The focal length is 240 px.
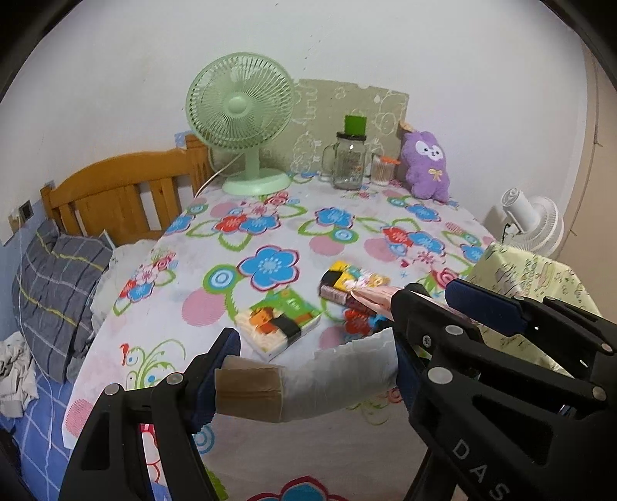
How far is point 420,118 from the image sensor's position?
54.3 centimetres

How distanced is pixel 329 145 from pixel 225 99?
34.8 cm

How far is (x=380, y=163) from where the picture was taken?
0.559 metres

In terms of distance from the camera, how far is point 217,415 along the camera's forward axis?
160 mm

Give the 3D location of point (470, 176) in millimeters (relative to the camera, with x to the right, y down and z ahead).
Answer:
(557, -324, 649)

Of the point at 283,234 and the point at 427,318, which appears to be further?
the point at 283,234

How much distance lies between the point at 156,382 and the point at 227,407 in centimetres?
16.3

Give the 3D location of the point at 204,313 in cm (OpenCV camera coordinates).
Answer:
(-12.0, 5.0, 24.6)

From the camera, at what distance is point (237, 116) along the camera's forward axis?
35.4 cm

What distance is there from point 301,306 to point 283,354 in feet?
0.164

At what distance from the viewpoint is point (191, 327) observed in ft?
0.750

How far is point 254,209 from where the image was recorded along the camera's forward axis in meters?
0.450

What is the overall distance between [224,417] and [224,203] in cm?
42.1

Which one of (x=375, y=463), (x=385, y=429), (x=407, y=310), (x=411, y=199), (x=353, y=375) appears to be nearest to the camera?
(x=353, y=375)

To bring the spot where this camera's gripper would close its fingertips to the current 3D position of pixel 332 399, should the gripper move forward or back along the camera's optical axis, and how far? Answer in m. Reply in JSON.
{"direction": "back", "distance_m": 0.049}

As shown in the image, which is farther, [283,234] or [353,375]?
[283,234]

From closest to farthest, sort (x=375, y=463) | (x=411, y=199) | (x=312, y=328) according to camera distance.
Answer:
(x=375, y=463) < (x=312, y=328) < (x=411, y=199)

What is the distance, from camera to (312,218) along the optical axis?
424 millimetres

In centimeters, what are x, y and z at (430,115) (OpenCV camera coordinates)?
(35.5, -45.7, 53.4)

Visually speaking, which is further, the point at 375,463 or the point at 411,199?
the point at 411,199

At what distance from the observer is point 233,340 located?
0.106 meters

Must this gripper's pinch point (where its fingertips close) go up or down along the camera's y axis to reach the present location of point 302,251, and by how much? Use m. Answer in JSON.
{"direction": "up", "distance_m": 0.061}

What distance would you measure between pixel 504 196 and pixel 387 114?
1.639 ft

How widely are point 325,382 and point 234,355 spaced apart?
4.0 cm

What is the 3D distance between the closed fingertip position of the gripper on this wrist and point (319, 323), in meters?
0.116

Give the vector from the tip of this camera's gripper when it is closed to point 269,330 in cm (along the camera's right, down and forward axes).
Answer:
(-3.6, 2.0, 7.3)

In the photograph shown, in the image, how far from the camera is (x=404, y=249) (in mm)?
361
